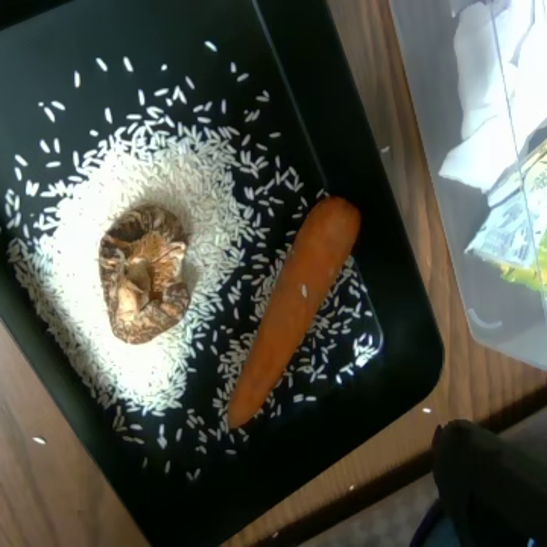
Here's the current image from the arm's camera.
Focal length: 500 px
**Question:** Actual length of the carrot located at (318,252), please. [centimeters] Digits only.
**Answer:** 13.6

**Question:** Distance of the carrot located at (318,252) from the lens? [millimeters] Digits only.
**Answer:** 252

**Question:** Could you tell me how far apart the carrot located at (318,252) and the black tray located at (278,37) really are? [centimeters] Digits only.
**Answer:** 11.0

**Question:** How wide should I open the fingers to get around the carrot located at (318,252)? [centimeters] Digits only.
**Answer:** 2.4

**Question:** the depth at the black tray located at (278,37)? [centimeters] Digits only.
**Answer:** 24.7

